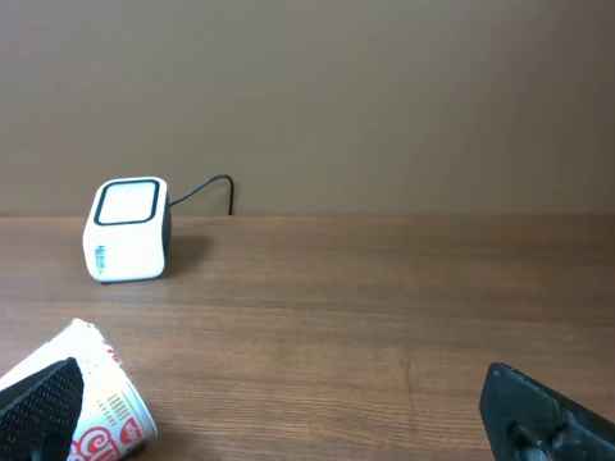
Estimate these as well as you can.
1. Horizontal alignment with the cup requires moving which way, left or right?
left
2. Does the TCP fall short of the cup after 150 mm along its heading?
no
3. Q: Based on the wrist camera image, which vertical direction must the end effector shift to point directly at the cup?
down
